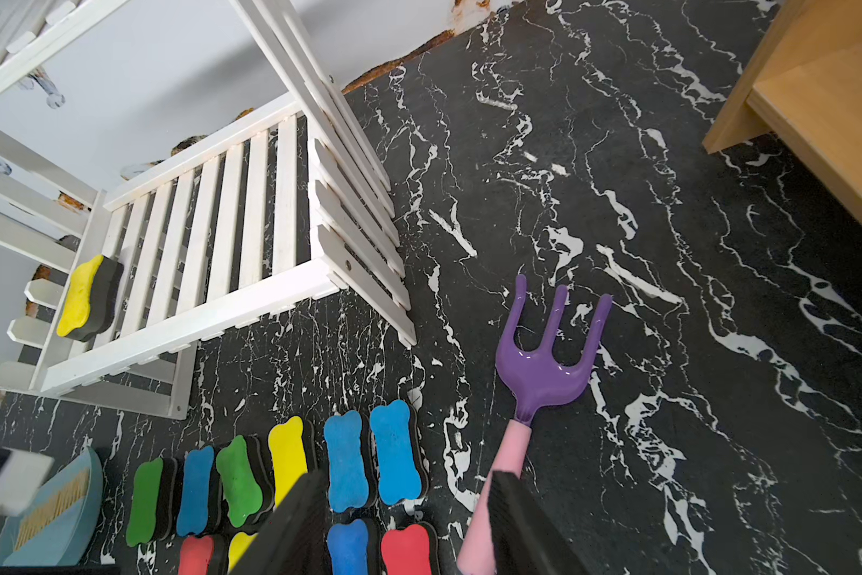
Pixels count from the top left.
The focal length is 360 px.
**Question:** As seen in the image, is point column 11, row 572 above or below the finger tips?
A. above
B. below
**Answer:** B

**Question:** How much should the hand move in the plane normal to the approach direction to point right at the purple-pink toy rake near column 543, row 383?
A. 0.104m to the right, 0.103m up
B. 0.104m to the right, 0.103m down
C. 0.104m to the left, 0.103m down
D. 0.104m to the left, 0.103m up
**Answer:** B

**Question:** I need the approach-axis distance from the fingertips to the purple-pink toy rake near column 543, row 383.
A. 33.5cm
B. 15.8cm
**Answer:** B

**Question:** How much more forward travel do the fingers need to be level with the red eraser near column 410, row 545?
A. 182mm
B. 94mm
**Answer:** B

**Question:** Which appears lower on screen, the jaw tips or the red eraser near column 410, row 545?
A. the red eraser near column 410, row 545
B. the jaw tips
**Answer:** A

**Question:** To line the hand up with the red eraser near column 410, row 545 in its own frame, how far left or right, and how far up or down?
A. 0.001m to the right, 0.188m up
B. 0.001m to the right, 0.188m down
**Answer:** B

